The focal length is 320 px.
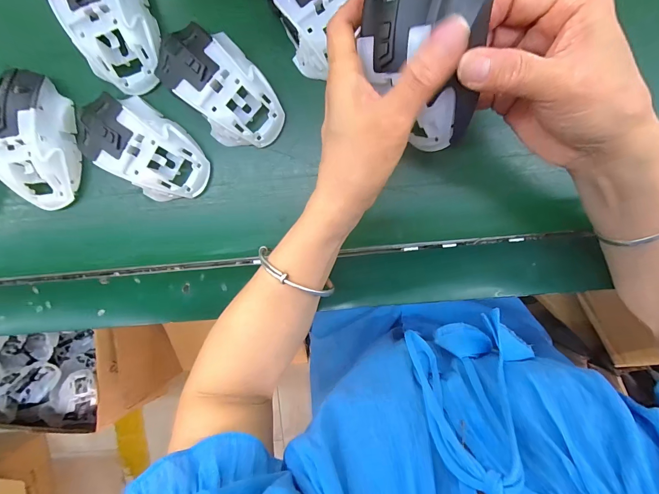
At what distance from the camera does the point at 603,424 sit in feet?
0.571

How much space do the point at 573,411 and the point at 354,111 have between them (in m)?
0.214

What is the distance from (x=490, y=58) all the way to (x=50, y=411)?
0.959 metres

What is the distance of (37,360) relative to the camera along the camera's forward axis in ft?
2.160

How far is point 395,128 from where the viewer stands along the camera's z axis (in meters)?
0.173

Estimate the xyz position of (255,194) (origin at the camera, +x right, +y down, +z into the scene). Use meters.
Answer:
(-0.068, -0.048, 0.292)

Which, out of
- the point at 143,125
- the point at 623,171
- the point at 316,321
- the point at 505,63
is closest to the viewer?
the point at 505,63

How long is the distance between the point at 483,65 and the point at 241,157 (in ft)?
0.661

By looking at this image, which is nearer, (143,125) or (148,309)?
(143,125)

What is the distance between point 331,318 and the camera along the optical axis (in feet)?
1.488

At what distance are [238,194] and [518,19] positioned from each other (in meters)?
0.234

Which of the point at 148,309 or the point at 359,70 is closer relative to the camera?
the point at 359,70

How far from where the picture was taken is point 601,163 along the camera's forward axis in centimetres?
19.3

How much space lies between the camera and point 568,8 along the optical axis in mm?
164

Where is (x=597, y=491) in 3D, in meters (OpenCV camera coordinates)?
(0.125, 0.114, 0.149)

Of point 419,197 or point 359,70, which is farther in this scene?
point 419,197

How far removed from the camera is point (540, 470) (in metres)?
0.165

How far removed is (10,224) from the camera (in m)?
0.308

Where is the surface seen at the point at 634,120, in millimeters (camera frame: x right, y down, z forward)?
(162, -67, 170)

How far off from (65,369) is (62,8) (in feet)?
2.358

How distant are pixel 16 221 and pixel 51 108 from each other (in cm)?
11.8

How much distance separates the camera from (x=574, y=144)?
18.9 centimetres

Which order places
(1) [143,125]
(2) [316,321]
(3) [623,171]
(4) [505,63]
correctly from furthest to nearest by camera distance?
(2) [316,321]
(1) [143,125]
(3) [623,171]
(4) [505,63]
